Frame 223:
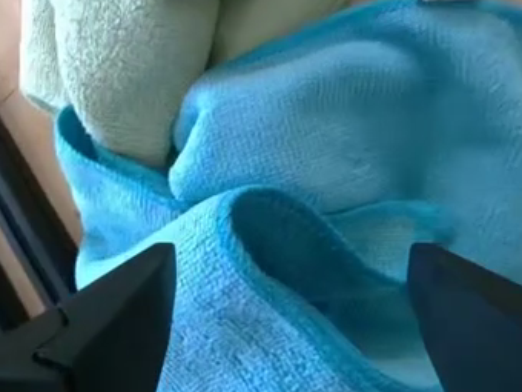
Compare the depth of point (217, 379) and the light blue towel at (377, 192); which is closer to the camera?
point (217, 379)
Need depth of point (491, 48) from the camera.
15.4 cm
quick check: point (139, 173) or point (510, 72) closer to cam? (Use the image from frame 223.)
point (510, 72)
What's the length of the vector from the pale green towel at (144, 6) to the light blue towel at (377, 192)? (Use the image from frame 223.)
10.1 cm
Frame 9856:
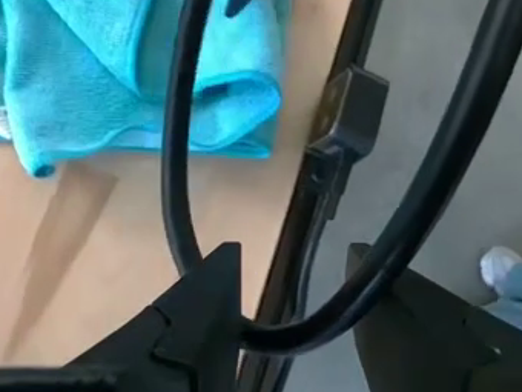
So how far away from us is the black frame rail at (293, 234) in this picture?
31.5 cm
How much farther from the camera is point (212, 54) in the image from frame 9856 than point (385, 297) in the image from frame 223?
9.3 cm
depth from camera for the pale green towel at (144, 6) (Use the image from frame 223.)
16.6 cm
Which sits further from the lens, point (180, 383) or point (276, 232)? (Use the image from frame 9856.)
point (276, 232)
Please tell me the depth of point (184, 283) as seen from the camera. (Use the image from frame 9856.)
8.3 cm
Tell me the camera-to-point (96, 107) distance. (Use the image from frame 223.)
17.9 cm
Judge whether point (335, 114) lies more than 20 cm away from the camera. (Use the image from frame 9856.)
yes
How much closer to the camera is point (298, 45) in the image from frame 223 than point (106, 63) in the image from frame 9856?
11.0 cm
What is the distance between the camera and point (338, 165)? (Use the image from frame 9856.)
28.6 cm
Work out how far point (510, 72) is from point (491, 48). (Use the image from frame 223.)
1.0 cm
